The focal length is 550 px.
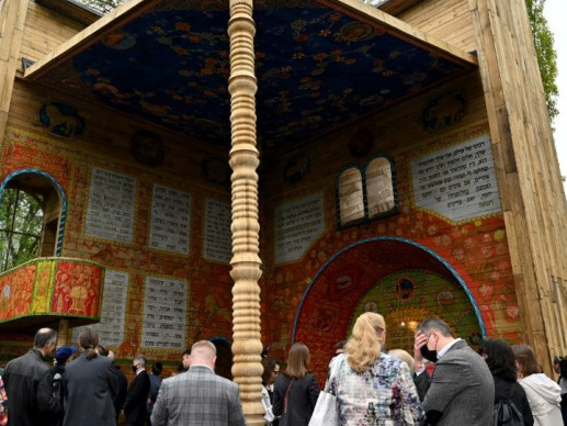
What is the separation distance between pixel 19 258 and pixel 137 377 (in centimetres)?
1443

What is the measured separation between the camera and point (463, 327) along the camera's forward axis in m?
10.8

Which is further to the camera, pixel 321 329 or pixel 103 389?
pixel 321 329

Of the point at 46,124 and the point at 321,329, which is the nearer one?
the point at 46,124

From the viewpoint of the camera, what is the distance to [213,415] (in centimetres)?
362

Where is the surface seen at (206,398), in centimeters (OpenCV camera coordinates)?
(-51, 122, 363)

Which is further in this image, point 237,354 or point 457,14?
point 457,14

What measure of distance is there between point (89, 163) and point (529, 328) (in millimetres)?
8789

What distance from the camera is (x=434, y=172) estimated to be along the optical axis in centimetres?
1105

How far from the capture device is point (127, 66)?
10405mm

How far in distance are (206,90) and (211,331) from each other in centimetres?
535

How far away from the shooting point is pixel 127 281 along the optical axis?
1130cm

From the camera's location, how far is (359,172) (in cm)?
1249

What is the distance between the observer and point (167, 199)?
12.6 m

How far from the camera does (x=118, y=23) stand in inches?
331

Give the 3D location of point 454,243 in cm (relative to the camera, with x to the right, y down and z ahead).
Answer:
(323, 57, 1051)

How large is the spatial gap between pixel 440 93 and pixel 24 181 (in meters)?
8.75

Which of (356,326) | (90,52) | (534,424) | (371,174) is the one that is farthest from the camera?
(371,174)

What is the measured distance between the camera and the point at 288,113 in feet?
41.1

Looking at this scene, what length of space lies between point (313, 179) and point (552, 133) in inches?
205

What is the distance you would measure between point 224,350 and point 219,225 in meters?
2.98

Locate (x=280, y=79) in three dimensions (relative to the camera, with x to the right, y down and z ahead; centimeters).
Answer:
(-7, -274, 1120)

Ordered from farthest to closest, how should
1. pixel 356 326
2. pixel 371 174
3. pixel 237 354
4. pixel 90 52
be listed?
pixel 371 174
pixel 90 52
pixel 237 354
pixel 356 326
